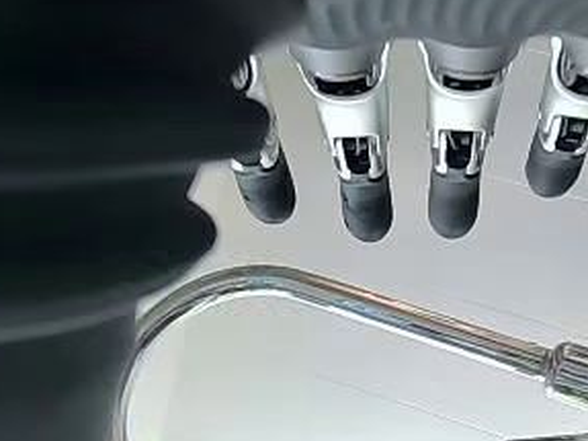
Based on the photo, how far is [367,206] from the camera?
0.591ft

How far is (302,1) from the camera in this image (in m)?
0.07

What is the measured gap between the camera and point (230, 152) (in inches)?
2.68

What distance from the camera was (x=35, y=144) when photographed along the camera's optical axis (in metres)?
0.06

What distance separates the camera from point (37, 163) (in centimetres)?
5.5

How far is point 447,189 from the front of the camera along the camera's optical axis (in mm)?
165

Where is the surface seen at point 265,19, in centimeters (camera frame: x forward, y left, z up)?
(6.6, 0.2, 1.9)

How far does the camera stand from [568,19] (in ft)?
0.27

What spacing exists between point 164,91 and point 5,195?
0.02 meters

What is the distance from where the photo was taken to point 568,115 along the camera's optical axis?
138mm

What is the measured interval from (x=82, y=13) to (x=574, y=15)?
58mm

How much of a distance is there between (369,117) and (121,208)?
11.4 centimetres

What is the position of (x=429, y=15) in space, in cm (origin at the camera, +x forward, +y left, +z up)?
(8.0, -1.6, 2.4)

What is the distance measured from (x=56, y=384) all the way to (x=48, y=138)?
0.070 ft

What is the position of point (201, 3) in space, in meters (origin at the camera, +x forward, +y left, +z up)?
(0.061, 0.008, 0.018)

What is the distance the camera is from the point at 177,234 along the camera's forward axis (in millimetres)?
66

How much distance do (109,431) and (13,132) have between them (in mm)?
31
